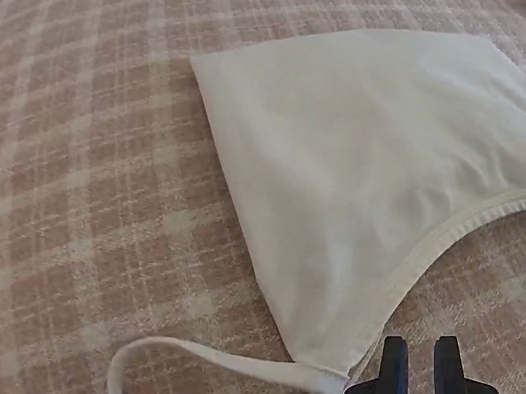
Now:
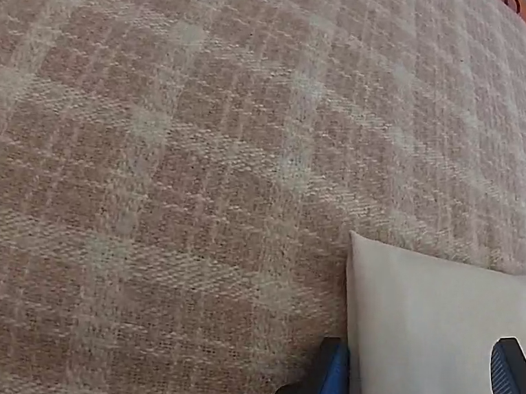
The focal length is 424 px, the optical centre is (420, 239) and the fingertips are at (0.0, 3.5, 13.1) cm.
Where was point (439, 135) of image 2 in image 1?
[252, 1]
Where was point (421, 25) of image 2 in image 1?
out of view
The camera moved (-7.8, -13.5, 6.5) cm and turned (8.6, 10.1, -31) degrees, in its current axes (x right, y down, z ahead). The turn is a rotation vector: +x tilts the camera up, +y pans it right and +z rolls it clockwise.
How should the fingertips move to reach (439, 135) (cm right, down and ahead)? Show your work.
Same point in image 1: (252, 1)
Lens distortion: too large to triangulate
Depth ~ 19.7 cm
Right of the camera = (x - centre x) * depth / focal length = (439 - 420) * 19.7 / 424 = 0.9 cm
Down from the camera = (y - centre y) * depth / focal length = (135 - 239) * 19.7 / 424 = -4.8 cm
From the fingertips = (right, down, depth) - fingertips = (0.9, -4.8, 19.7) - (0.0, 3.5, 13.1) = (0.9, -8.3, 6.6) cm
If I closed now, would that point be between the fingertips? no
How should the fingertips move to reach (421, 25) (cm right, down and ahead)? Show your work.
Same point in image 1: out of view, so can't triangulate
Depth ~ 21.9 cm
Right of the camera ~ 0.0 cm
Down from the camera ~ -12.2 cm
From the fingertips = (right, down, depth) - fingertips = (0.0, -12.2, 21.9) - (0.0, 3.5, 13.1) = (0.0, -15.7, 8.8) cm
If I closed now, would that point be between the fingertips? no
